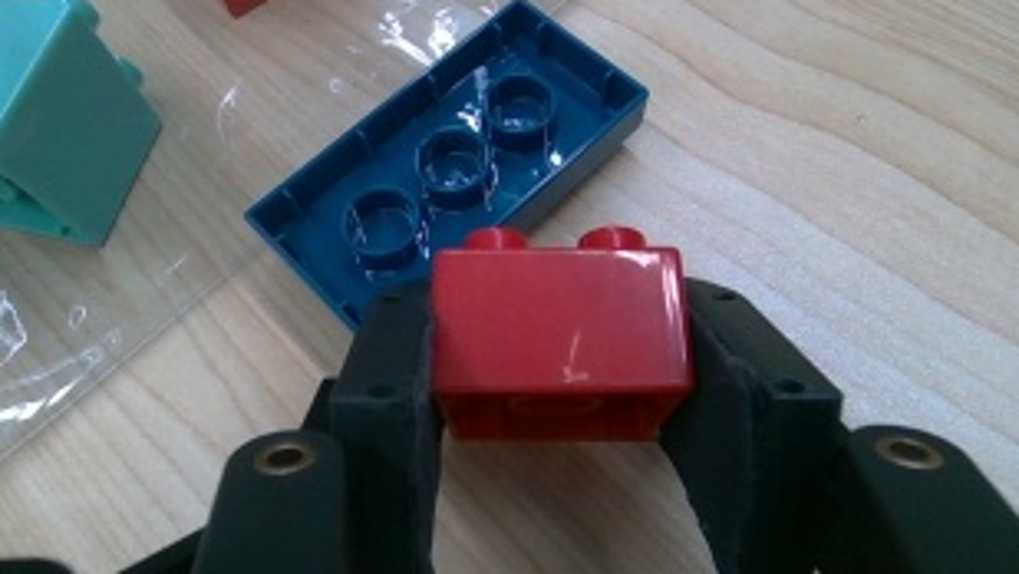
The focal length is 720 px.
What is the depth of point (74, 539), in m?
0.111
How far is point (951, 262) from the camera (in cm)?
12.2
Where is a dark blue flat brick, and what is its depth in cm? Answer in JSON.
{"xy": [453, 176], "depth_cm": 12.4}
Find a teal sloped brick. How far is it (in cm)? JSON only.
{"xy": [1, 113], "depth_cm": 10.5}
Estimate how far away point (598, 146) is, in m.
0.122
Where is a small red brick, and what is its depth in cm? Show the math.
Location: (558, 334)
Edge pixels: (433, 334), (687, 334)
Size in the image = 687 - 433 = 254 px
Actual size ~ 2.7 cm
Depth = focal length * actual size / size in the image = 720 * 2.7 / 254 = 7.7 cm
